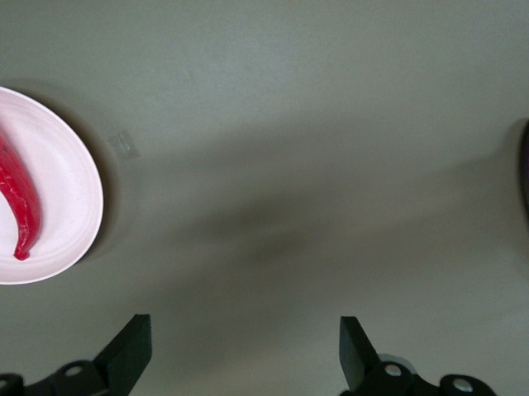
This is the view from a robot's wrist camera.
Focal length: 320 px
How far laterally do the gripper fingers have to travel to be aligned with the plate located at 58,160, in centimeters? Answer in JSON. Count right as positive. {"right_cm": -20.0}
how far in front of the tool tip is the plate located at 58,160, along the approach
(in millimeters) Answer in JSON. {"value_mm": 163}
